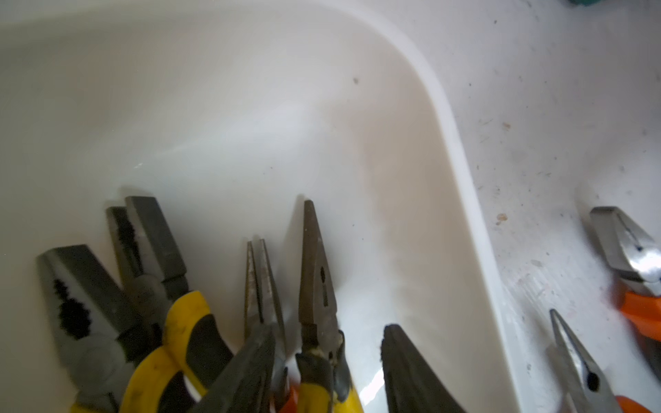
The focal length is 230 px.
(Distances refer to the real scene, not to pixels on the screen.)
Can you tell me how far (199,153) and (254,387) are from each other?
4.04 inches

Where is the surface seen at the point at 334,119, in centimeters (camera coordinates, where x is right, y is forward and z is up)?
(0.3, 13.0, 4.4)

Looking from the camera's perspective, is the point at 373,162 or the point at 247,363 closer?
the point at 247,363

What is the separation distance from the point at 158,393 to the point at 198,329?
2.2 cm

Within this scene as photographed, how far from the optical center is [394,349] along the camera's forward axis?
0.081 meters

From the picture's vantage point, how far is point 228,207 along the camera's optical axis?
0.122m

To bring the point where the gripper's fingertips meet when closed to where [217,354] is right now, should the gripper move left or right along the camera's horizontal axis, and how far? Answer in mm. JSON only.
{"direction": "left", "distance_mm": 46}

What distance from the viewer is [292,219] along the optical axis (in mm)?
126

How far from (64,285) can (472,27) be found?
24.2 cm

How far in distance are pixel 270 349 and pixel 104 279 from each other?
0.237 feet

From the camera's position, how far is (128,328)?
0.292 feet

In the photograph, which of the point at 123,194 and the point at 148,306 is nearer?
the point at 148,306

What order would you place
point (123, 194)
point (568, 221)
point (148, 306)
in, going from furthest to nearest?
point (568, 221), point (123, 194), point (148, 306)

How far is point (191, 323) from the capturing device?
94 millimetres

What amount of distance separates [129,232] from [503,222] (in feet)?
0.673

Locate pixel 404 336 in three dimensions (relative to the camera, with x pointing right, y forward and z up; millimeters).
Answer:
(27, 84, -45)

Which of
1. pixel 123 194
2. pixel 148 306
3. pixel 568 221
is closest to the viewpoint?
pixel 148 306

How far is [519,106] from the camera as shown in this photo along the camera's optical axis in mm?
151

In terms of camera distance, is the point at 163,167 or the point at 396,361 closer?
the point at 396,361

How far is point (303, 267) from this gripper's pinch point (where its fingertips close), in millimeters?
30

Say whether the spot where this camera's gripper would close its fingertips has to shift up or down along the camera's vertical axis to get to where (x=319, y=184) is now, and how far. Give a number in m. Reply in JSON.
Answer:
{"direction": "up", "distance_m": 0.061}

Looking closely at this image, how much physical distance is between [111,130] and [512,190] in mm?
230

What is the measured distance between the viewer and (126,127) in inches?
4.63

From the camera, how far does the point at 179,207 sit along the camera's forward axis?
0.393 feet

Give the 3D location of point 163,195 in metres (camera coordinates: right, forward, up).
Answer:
(-0.086, 0.119, 0.004)

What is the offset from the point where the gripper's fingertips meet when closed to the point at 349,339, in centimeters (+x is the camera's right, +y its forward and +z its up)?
(1.1, 3.3, -2.0)

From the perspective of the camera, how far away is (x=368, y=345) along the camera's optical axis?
0.129 metres
